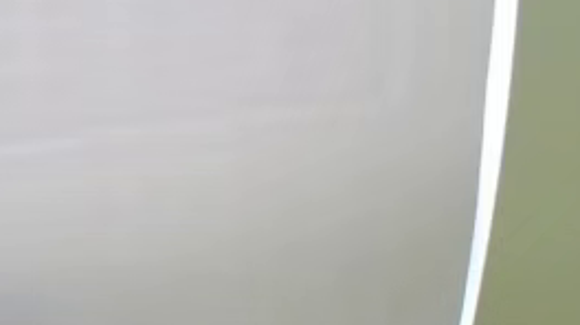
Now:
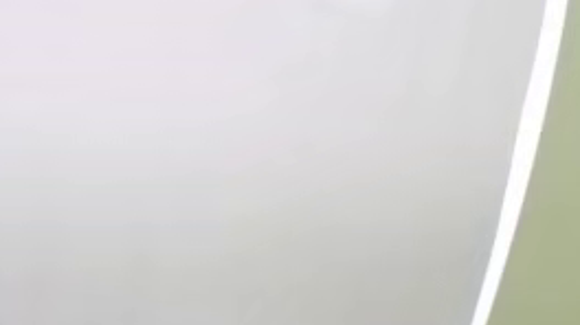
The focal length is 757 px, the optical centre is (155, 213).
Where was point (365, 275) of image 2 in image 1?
[341, 286]
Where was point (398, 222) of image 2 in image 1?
[367, 229]
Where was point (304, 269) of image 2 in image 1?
[274, 294]
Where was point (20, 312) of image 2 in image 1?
out of view
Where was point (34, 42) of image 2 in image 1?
out of view
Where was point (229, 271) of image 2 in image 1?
[197, 313]
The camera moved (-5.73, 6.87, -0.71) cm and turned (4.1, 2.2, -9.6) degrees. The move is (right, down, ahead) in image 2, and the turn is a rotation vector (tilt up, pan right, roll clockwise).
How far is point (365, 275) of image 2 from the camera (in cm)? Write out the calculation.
In image 1: (341, 286)
Lens distortion: too large to triangulate
Estimated depth ≈ 56.9 cm
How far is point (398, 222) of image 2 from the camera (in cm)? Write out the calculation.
In image 1: (367, 229)
Lens distortion: too large to triangulate
Estimated depth ≈ 56.2 cm
